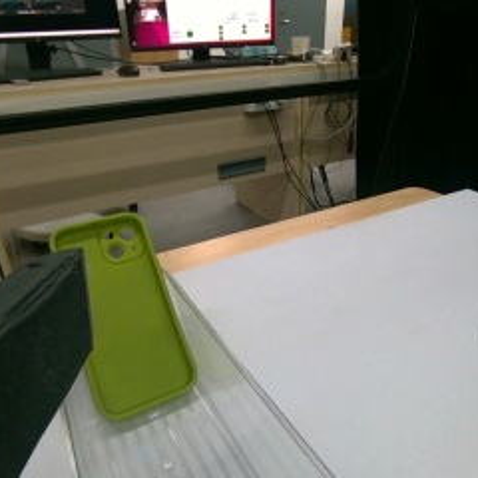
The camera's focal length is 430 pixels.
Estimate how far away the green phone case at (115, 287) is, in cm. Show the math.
True span ≈ 15.4 cm
Edge pixels: (94, 217), (152, 408)
Span in the image = √((152 - 94)² + (408 - 217)²) = 200 px
Distance = focal length · true span / span in the image = 430 · 15.4 / 200 = 33.1 cm
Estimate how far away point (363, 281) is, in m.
0.47
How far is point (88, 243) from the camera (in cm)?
34.5
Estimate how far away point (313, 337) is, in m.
0.39
